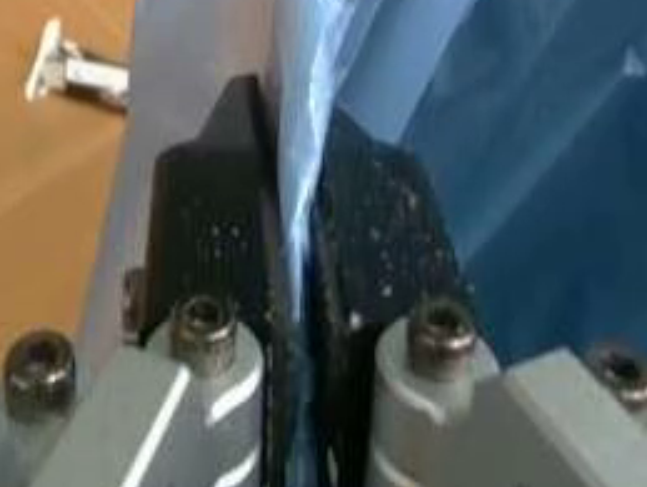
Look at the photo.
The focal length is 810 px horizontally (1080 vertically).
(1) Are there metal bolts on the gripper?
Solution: Yes, several
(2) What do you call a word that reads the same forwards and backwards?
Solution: It is called a palindrome.
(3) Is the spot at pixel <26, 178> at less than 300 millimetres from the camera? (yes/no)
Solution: No
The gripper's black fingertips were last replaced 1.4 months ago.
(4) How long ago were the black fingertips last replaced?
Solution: They were last replaced 1.4 months ago.
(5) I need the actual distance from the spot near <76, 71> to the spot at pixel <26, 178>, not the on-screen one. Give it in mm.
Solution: Approx. 87 millimetres
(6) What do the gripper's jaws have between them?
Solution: Thin, shiny bluish plastic
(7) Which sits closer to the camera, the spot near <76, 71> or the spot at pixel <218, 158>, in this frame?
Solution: The spot at pixel <218, 158>
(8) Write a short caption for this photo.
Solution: A robot gripper at work, close up
